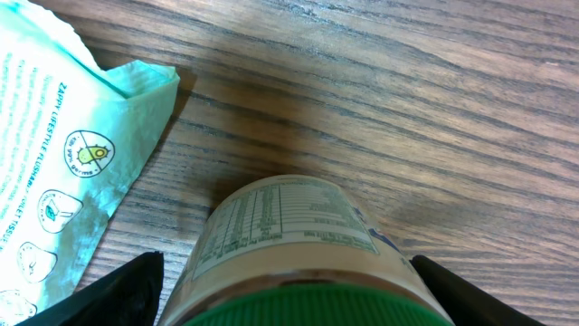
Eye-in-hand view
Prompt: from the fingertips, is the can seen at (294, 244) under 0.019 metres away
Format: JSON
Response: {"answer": false}

